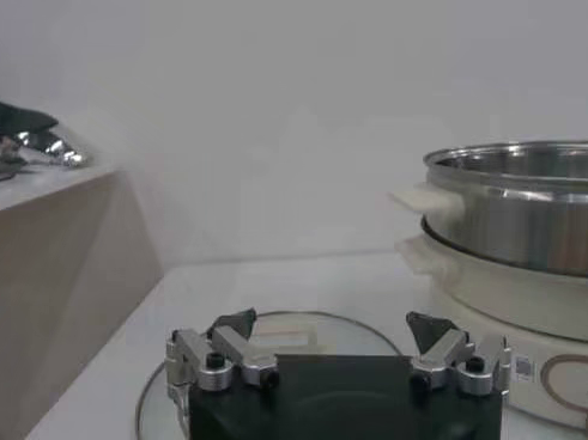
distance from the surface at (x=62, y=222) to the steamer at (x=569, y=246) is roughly 80.0 cm
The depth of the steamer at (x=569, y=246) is 27.3 cm.
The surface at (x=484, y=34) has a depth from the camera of 63.9 cm.
